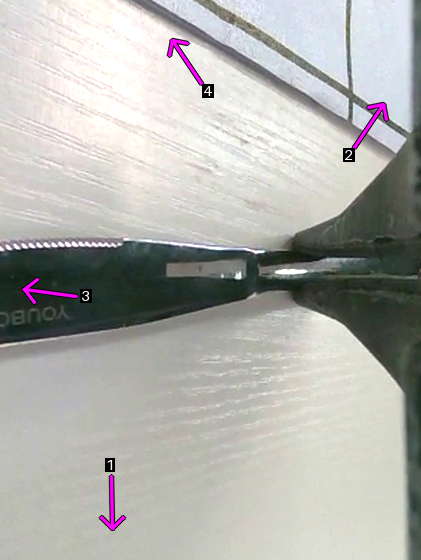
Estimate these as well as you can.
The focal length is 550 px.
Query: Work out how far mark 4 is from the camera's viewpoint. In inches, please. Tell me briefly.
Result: Around 4.5 inches.
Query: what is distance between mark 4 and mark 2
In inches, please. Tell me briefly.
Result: approx 3.8 inches
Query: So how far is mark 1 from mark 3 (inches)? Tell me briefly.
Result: About 1.9 inches apart.
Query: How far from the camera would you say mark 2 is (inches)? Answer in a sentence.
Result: I'd estimate 7.2 inches.
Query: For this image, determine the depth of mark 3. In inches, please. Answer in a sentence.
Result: Its depth is about 3.5 inches.
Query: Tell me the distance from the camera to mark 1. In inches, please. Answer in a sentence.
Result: I'd say 4.1 inches.
